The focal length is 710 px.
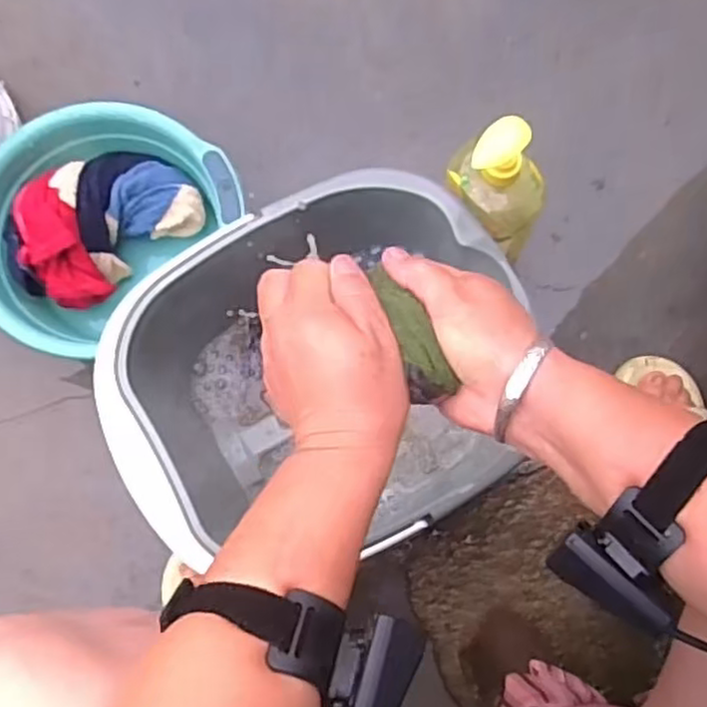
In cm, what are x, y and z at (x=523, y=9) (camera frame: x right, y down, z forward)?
(20.7, -41.8, 85.6)

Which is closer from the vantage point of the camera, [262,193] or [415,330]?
[415,330]

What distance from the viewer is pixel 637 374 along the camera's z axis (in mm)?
756

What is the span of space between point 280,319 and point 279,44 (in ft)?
1.993

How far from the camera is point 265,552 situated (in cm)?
33.5

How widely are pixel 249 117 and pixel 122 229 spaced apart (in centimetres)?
20.4

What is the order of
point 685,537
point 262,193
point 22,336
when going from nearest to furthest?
point 685,537 → point 22,336 → point 262,193

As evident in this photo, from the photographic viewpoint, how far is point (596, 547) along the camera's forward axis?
36.9 cm

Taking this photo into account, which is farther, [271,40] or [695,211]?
[271,40]

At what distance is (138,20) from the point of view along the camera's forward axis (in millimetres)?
908

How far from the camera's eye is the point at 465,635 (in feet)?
2.481

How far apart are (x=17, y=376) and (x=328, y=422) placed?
0.686 meters

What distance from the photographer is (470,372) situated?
38.5 centimetres

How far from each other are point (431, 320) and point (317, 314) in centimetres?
6.3

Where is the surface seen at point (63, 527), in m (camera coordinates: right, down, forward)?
(-0.308, 0.187, 0.807)

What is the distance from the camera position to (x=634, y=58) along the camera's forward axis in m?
0.828

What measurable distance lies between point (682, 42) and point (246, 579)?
824 mm

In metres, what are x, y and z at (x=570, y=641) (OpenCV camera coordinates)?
(0.234, 0.311, 0.743)

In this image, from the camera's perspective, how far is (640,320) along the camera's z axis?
0.800m

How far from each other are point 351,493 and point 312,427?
0.045m

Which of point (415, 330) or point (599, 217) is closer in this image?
point (415, 330)

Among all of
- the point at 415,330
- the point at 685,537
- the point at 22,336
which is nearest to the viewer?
the point at 685,537

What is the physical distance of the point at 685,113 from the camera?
2.676 feet
